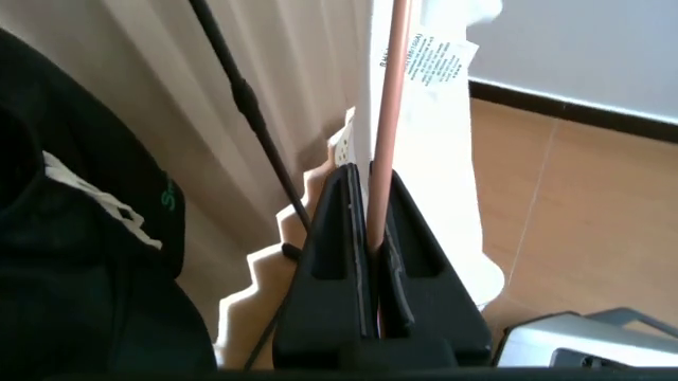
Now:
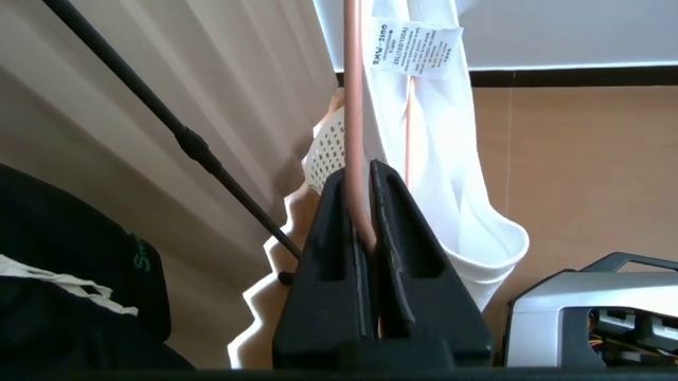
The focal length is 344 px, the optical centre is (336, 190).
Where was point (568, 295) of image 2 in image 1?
[567, 337]
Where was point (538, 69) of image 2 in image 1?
[591, 107]
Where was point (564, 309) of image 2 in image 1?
[559, 350]
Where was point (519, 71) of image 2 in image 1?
[571, 104]
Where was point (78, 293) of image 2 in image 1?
[115, 215]
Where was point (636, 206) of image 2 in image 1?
[655, 268]
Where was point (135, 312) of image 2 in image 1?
[159, 246]
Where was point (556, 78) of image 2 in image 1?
[607, 121]
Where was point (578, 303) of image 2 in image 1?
[576, 347]
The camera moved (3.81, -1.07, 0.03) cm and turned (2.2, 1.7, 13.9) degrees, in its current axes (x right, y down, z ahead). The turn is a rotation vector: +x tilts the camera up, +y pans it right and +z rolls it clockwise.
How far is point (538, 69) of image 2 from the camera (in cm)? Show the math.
Same point in image 1: (591, 107)
Lens distortion: small
Without the rotation = (591, 107) rotated by (-2.2, -1.7, -13.9) degrees = (548, 67)
Disparity in x = 548 - 538 = 10 px
Pixels from centre = 548 - 336 = 212 px
Depth = (focal length * move right - pixels from centre * move ahead) / disparity = (344 * 3.81 - 212 * 0.03) / 10 = (1310.64 - 6.36) / 10 = 1304.28 / 10 = 130.4 cm
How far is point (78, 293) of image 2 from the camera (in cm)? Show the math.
Same point in image 1: (115, 215)
Lens distortion: small
Without the rotation = (115, 215) rotated by (-2.2, -1.7, -13.9) degrees = (113, 284)
Disparity in x = 113 - 78 = 35 px
Pixels from centre = 113 - 336 = -223 px
Depth = (focal length * move right - pixels from centre * move ahead) / disparity = (344 * 3.81 - (-223) * 0.03) / 35 = (1310.64 - (-6.69)) / 35 = 1317.33 / 35 = 37.6 cm
